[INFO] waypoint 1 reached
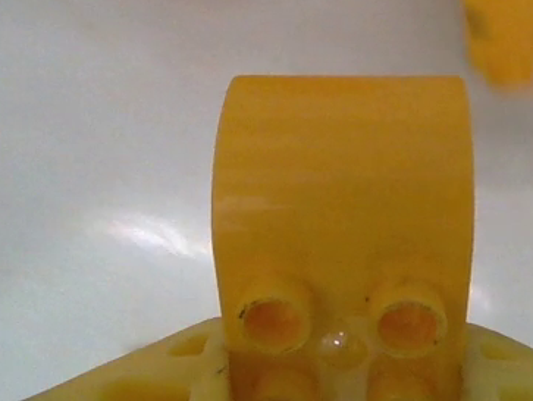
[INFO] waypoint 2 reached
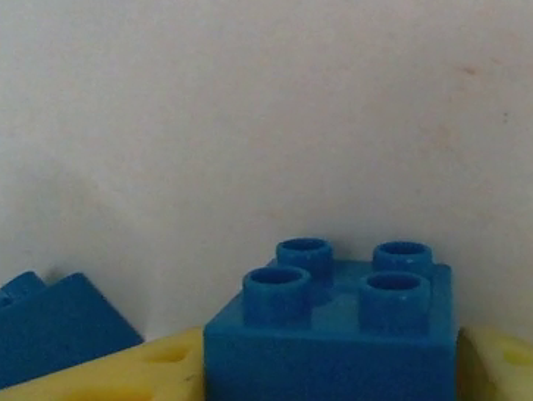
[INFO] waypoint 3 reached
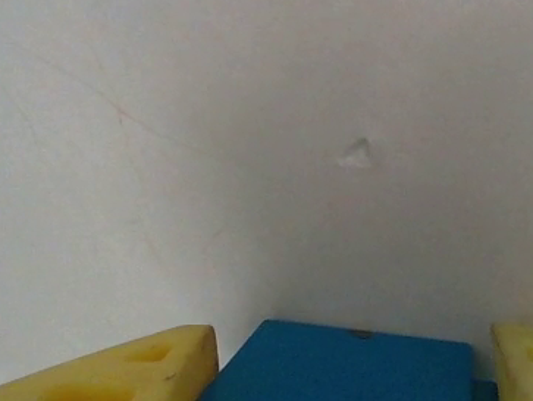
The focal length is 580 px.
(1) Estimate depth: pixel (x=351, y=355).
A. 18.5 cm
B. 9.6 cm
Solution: B.
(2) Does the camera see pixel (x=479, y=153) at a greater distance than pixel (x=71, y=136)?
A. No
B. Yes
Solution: A.
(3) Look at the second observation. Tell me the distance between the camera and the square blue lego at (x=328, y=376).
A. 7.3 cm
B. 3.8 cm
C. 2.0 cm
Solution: A.
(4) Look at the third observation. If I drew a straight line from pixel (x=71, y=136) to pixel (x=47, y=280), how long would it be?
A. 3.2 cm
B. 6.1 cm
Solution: A.
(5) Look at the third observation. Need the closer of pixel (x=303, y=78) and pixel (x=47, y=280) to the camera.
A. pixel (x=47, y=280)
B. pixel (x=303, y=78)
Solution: B.
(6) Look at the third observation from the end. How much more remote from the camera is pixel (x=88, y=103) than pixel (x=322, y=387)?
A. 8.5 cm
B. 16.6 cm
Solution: A.
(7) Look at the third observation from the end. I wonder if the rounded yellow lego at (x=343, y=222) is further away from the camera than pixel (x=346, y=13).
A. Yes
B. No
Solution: B.
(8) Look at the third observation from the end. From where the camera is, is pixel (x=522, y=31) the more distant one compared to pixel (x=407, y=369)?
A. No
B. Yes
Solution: B.
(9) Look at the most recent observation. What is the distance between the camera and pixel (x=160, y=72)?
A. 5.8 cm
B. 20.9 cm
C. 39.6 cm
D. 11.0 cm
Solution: D.
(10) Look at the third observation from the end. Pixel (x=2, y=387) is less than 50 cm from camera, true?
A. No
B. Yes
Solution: B.
